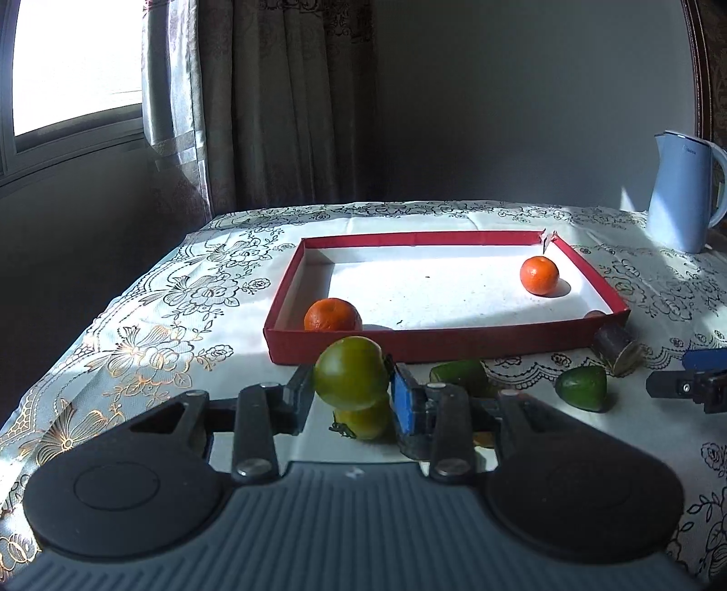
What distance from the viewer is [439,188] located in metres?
1.246

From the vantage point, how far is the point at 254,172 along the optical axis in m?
0.696

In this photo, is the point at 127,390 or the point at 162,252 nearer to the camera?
the point at 127,390

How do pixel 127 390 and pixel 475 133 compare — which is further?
pixel 475 133

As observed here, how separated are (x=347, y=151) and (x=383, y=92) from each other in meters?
0.320

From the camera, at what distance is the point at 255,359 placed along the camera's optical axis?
0.850 ft

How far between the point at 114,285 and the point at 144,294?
396mm

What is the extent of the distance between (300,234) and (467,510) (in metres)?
0.483

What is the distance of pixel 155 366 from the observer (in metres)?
0.248

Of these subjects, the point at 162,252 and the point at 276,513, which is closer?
the point at 276,513

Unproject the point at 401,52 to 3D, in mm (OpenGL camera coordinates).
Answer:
(185, 911, -1063)

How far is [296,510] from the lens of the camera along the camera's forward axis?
4.9 centimetres

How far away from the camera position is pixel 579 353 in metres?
0.235

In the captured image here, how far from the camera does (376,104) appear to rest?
1.193 metres

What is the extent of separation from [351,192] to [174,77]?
2.467 feet

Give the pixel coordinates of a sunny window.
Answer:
[73, 64]

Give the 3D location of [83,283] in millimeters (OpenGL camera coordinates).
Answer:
(-587, 11, -564)

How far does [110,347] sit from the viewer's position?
10.80 inches
